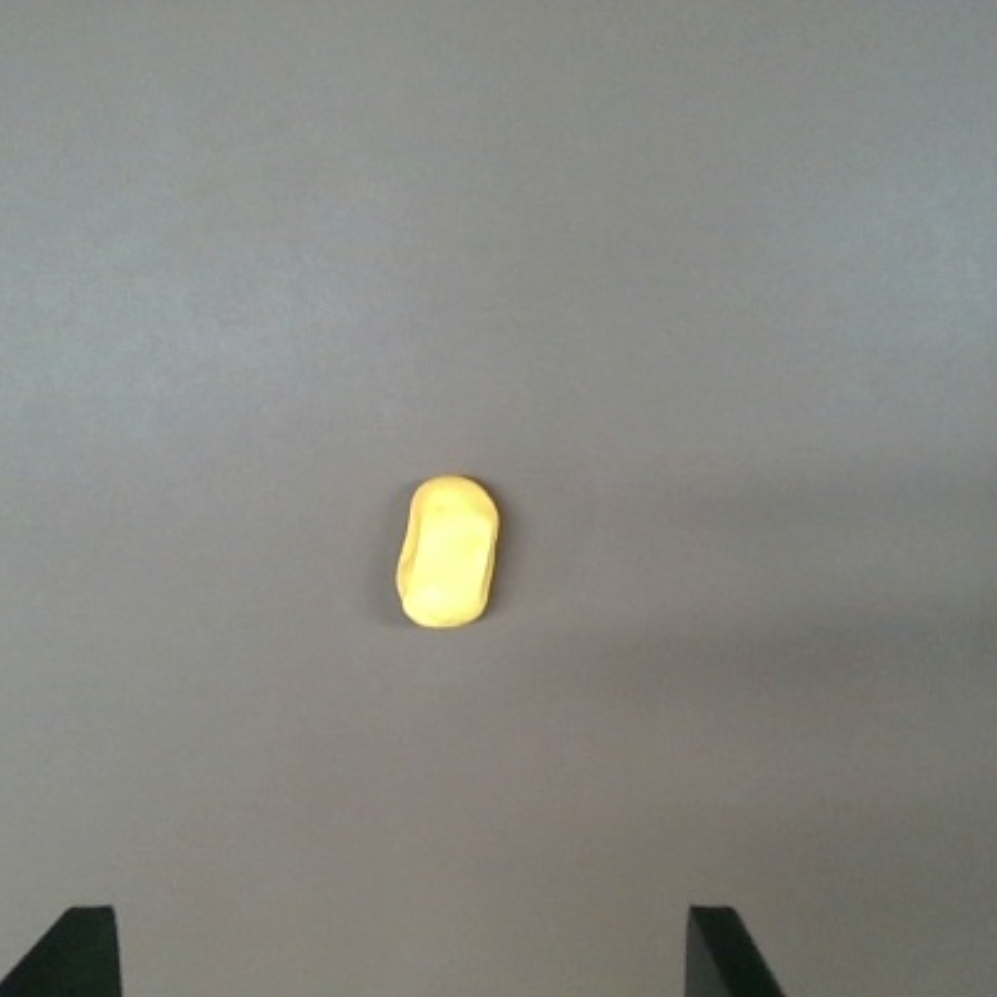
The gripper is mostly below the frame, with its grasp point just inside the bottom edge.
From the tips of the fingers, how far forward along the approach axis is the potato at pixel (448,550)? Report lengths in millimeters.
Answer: 422
